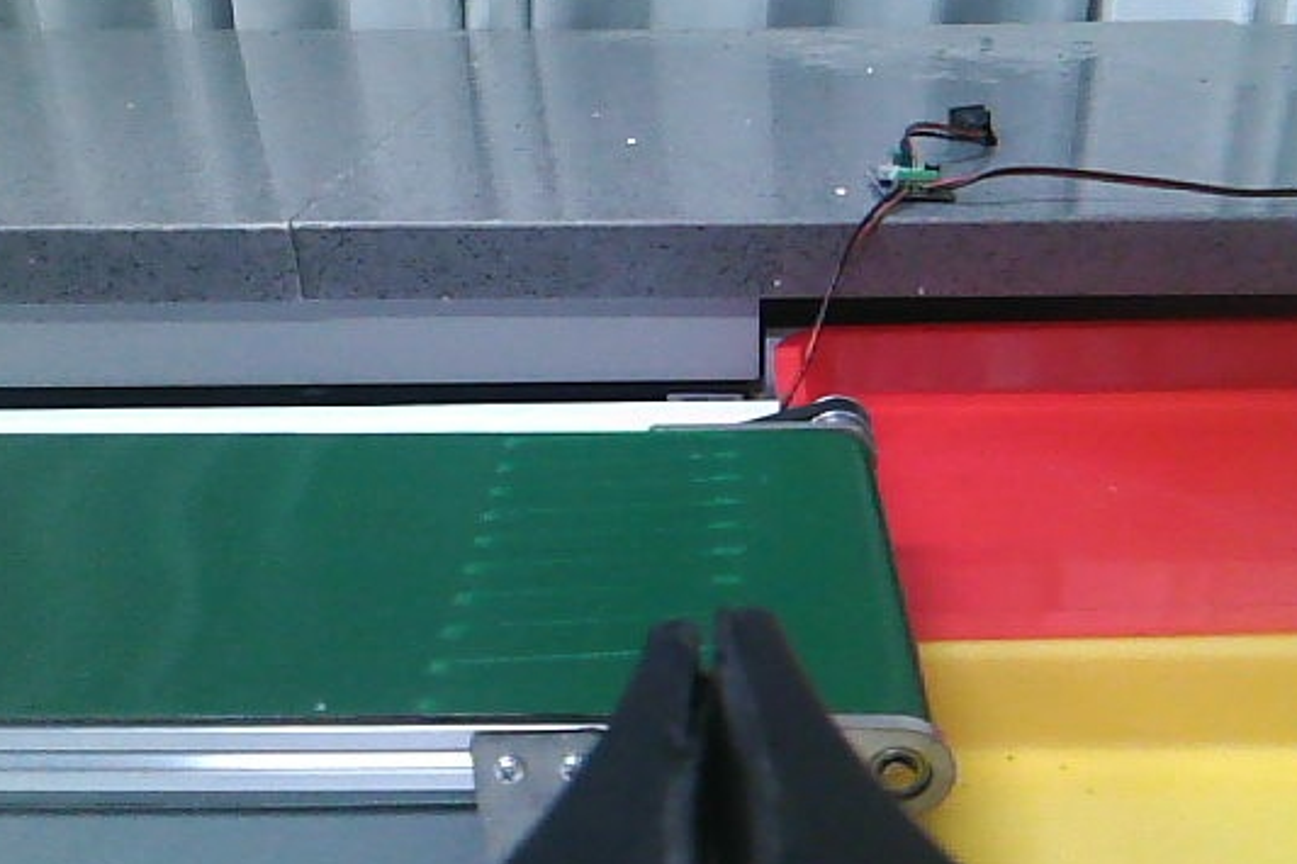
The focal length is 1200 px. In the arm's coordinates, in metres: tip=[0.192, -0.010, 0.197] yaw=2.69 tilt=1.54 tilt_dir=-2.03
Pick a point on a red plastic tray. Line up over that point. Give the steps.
Red plastic tray: pixel (1093, 478)
Going straight down, the gripper lands: below the picture
Error right in the picture ≈ 0.160 m
Error up in the picture ≈ 0.371 m
Picture right, in the arm's axes = (cos(yaw), sin(yaw)) = (cos(2.69), sin(2.69)) = (-0.900, 0.436)
Picture up, in the arm's axes = (-sin(yaw), cos(yaw)) = (-0.436, -0.900)
Move = error right · picture right + error up · picture up = 0.160 · (-0.900, 0.436) + 0.371 · (-0.436, -0.900) = (-0.306, -0.264) m
New position = tip + move = (0.192, -0.010) + (-0.306, -0.264) = (-0.114, -0.274) m
Distance to move = √((-0.306)² + (-0.264)²) = 0.404 m
Lined up to begin with (within 0.02 m)? 0.404 ≥ 0.02, so no
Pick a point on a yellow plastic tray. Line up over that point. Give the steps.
Yellow plastic tray: pixel (1213, 814)
Going straight down, the gripper lands: below the picture
Error right in the picture ≈ 0.136 m
Error up in the picture ≈ 0.177 m
Picture right, in the arm's axes = (cos(yaw), sin(yaw)) = (cos(2.69), sin(2.69)) = (-0.900, 0.436)
Picture up, in the arm's axes = (-sin(yaw), cos(yaw)) = (-0.436, -0.900)
Move = error right · picture right + error up · picture up = 0.136 · (-0.900, 0.436) + 0.177 · (-0.436, -0.900) = (-0.200, -0.100) m
New position = tip + move = (0.192, -0.010) + (-0.200, -0.100) = (-0.008, -0.110) m
Distance to move = √((-0.200)² + (-0.100)²) = 0.224 m
Lined up to begin with (within 0.02 m)? 0.224 ≥ 0.02, so no
